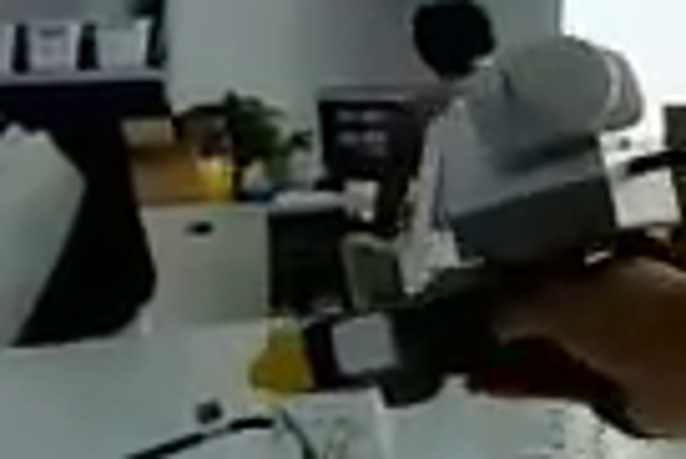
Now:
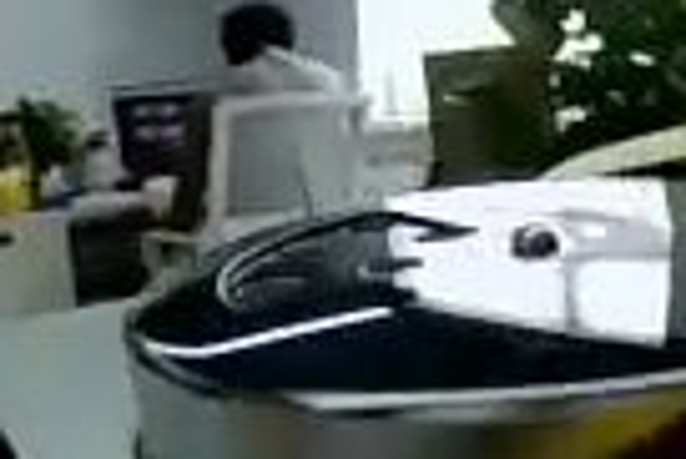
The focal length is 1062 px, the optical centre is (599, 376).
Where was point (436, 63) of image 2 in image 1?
[679, 115]
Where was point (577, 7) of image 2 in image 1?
out of view
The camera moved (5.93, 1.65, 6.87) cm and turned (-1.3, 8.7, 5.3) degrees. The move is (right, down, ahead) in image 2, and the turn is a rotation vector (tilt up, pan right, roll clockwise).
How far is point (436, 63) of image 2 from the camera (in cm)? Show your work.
Same point in image 1: (679, 115)
Lens distortion: too large to triangulate
Depth ≈ 115.4 cm
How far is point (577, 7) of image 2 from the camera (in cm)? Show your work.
Same point in image 1: out of view, so can't triangulate
Depth ≈ 90.7 cm
